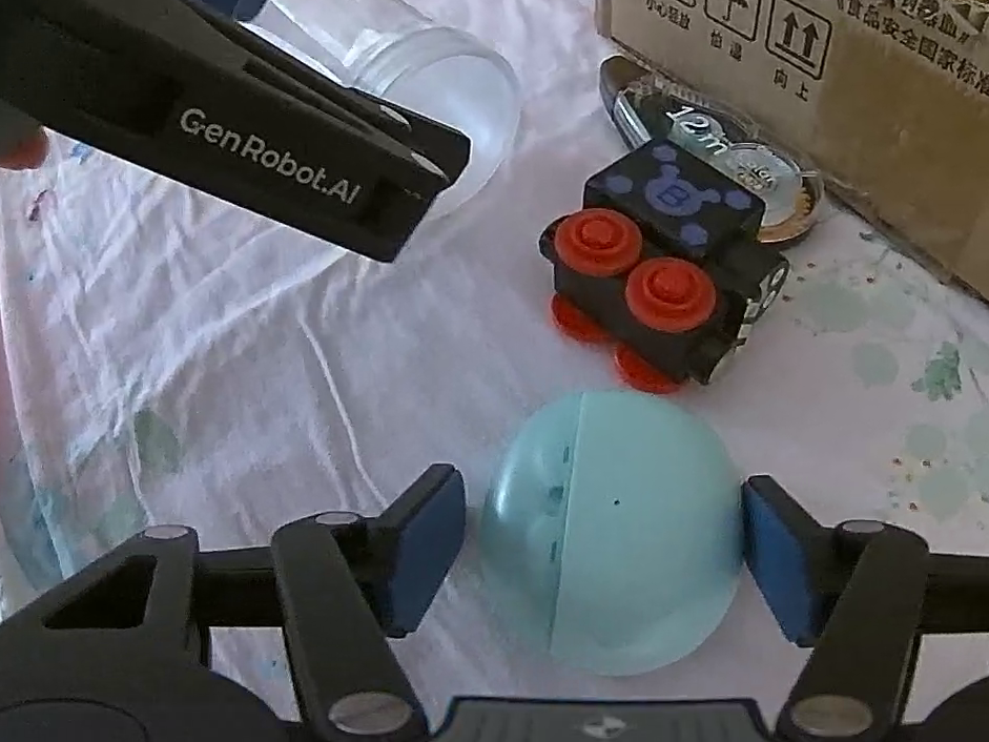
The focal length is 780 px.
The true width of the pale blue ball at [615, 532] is 4.4 cm.
